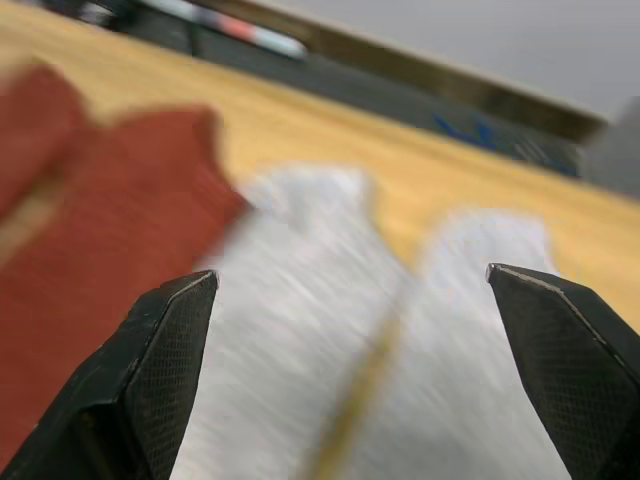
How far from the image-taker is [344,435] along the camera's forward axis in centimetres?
15.8

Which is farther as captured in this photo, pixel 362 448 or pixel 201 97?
pixel 201 97

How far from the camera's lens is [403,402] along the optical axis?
160mm

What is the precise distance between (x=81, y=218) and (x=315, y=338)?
0.133 m

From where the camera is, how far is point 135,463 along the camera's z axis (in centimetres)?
6.1

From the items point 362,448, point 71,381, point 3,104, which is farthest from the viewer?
point 3,104

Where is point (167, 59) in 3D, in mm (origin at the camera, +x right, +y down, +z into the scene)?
(-94, -110, 237)

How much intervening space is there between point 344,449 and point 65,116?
0.724 feet

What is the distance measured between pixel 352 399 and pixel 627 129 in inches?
41.73

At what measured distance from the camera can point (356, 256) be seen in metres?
0.190

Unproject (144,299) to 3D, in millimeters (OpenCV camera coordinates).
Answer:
(-36, 13, 79)

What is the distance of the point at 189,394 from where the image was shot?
83mm

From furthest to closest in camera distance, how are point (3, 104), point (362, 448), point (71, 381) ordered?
point (3, 104)
point (362, 448)
point (71, 381)

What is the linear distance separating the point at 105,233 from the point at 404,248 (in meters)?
0.149

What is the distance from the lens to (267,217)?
199 mm

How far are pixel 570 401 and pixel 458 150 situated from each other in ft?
0.555

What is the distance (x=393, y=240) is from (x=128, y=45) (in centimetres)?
20.2

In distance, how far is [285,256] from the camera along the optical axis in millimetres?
189

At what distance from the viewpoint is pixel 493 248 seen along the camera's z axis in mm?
189

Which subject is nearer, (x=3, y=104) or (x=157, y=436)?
(x=157, y=436)

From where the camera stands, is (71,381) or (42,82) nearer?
(71,381)

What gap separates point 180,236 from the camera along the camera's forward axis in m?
0.192

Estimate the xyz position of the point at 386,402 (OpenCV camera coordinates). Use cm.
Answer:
(2.7, 6.8, 16.1)
